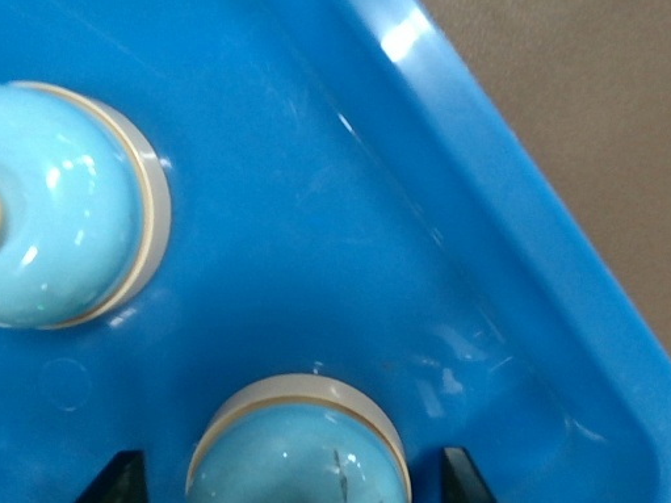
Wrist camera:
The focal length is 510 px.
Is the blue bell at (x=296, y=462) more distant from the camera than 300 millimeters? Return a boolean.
false

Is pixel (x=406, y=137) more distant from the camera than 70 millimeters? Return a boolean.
true

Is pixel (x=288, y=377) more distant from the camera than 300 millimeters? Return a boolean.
false

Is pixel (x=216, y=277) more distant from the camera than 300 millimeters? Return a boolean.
false

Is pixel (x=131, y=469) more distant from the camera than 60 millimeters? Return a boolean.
true

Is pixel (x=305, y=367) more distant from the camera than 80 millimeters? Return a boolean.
true

